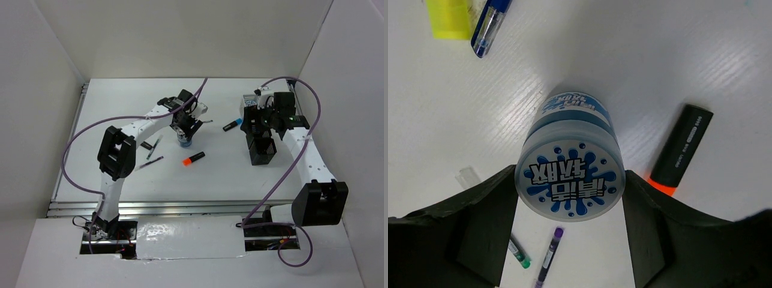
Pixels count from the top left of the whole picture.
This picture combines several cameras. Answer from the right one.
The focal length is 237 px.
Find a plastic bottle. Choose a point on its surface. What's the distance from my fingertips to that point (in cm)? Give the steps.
Where the fingertips would meet: pixel (570, 172), depth: about 14.9 cm
Plastic bottle: pixel (570, 180), depth: about 13.2 cm
Forward = object depth - fingertip depth = 13.2 - 14.9 = -1.7 cm
Right of the fingertips: about 0.1 cm
Down from the fingertips: about 0.3 cm
Distance = sqrt(forward^2 + right^2 + down^2) = sqrt((-1.7)^2 + 0.1^2 + 0.3^2) = 1.7 cm
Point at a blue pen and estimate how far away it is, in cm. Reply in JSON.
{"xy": [488, 27], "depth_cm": 16.7}
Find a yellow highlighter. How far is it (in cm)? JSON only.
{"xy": [447, 17], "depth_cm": 15.7}
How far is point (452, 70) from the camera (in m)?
0.187
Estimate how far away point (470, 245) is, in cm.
8.2
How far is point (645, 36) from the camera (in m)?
0.173
